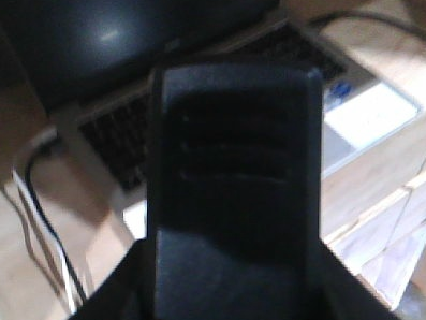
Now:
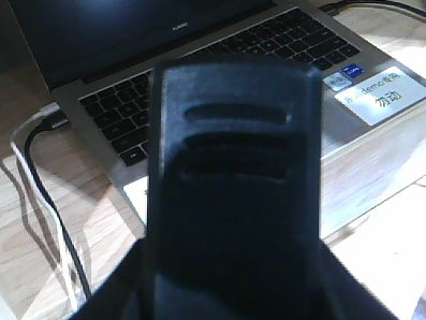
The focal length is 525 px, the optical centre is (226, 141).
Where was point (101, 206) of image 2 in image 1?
[101, 232]
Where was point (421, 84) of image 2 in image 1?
[406, 100]
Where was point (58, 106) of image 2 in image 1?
[56, 130]
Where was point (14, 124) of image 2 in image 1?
[13, 148]
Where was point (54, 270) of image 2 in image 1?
[58, 297]
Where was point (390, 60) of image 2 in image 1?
[375, 78]
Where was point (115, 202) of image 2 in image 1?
[115, 228]
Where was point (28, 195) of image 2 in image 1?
[30, 221]
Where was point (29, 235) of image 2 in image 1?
[33, 262]
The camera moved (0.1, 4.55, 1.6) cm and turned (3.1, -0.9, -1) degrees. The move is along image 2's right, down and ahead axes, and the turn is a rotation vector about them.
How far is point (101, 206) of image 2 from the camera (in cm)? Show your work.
Same point in image 1: (101, 232)
Lens distortion: small
Corrected for the turn = (101, 232) rotated by (-3.1, 0.9, 1) degrees = (107, 259)
Shift in y = 259 − 206 = 53 px
Pixels from centre = 259 − 141 = 118 px
Depth = (focal length × move down − pixels from centre × move ahead) / shift = (525 × 4.55 − 118 × 1.6) / 53 = (2388.75 − 188.8) / 53 = 2199.95 / 53 = 41.5 cm
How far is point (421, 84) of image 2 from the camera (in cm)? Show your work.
Same point in image 1: (406, 100)
Lens distortion: small
Corrected for the turn = (406, 100) rotated by (-3.1, 0.9, 1) degrees = (415, 132)
Shift in y = 132 − 84 = 48 px
Pixels from centre = 132 − 141 = -9 px
Depth = (focal length × move down − pixels from centre × move ahead) / shift = (525 × 4.55 − (-9) × 1.6) / 48 = (2388.75 − (-14.4)) / 48 = 2403.15 / 48 = 50.1 cm
